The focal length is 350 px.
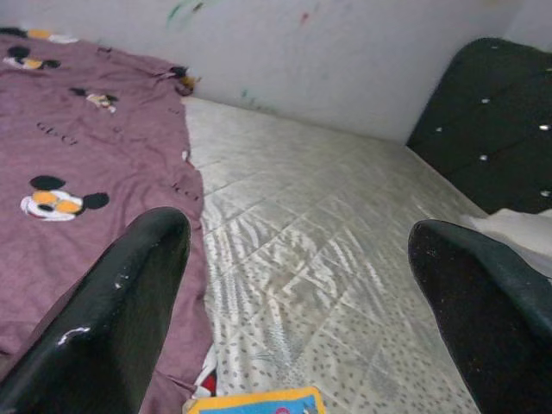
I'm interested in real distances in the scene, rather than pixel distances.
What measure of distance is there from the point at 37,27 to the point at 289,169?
91.1 cm

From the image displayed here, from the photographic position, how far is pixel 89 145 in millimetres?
785

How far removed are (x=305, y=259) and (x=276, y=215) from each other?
0.493 feet

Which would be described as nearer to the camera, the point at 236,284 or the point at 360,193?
the point at 236,284

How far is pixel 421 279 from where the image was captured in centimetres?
9.8

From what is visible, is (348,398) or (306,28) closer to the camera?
(348,398)

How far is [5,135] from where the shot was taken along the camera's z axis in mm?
718

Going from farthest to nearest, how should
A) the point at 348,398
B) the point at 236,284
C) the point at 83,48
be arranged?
the point at 83,48 > the point at 236,284 > the point at 348,398

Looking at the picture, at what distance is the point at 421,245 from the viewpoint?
9.6 cm

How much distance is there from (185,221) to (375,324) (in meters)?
0.623

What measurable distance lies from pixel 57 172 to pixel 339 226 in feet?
2.083

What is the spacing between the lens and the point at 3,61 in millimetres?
940

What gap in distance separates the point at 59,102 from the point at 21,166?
30.7 cm

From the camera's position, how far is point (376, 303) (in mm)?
696

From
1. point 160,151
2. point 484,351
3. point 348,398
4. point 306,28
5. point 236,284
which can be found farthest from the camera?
point 306,28

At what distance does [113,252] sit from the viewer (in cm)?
7.3

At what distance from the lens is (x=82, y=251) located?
1.770ft

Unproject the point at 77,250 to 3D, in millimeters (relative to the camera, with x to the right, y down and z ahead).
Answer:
(-311, 67, 537)

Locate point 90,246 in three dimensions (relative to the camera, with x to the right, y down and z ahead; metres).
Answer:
(-0.298, 0.063, 0.553)

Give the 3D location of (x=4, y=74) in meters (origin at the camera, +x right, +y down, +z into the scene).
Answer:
(-0.703, -0.338, 0.895)

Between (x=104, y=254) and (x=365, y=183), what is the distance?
3.850ft

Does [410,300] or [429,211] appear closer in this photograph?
[410,300]

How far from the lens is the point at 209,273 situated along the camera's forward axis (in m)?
0.615
